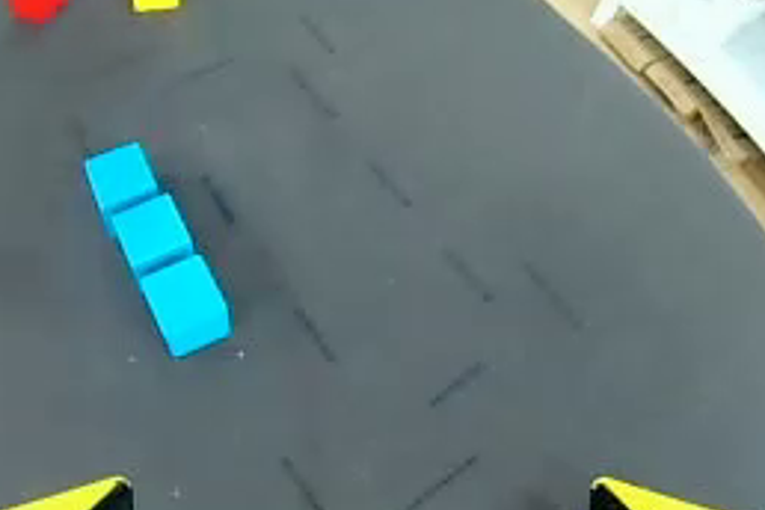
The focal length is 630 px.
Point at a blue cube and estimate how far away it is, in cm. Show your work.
Location: (182, 297)
Endpoints: (168, 268), (207, 344)
Apparent span = √((207 - 168)² + (344 - 268)²) = 85 px
Real span ≈ 3.7 cm
Depth = focal length × real span / apparent span = 630 × 3.7 / 85 = 27.4 cm
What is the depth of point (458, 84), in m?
0.379
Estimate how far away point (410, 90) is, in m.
0.370
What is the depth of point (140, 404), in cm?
26.1
